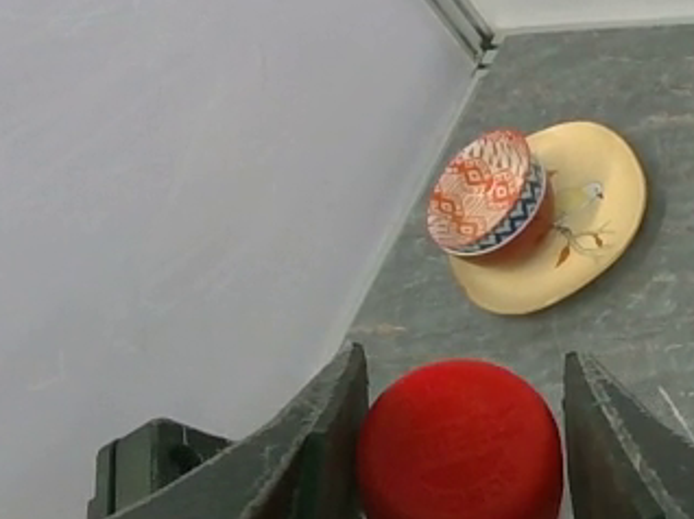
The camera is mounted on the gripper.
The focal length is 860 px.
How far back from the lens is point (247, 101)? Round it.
Approximately 85 centimetres.

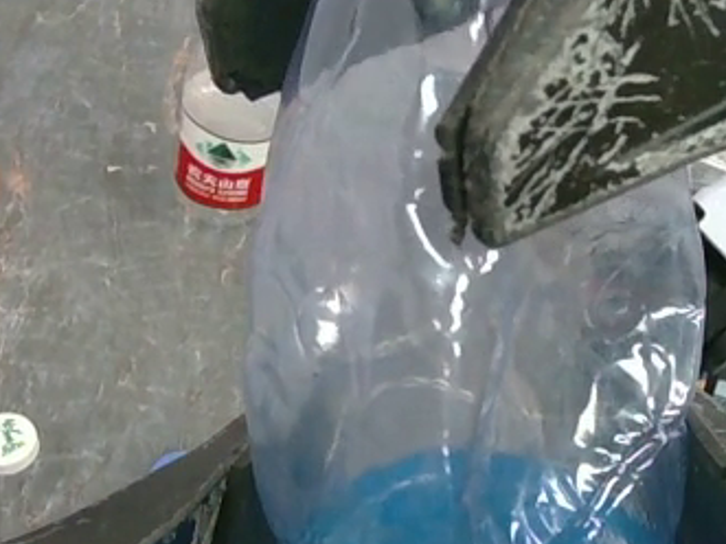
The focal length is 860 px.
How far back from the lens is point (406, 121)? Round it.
Approximately 8 centimetres.

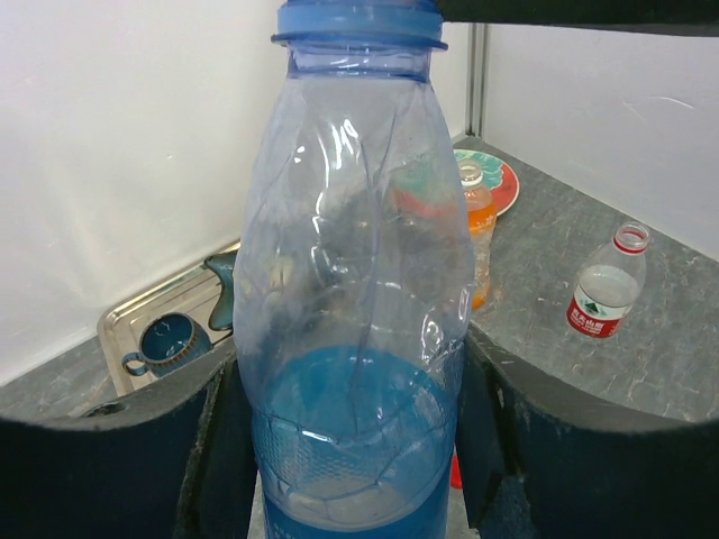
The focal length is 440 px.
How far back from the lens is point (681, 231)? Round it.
Approximately 66 centimetres.

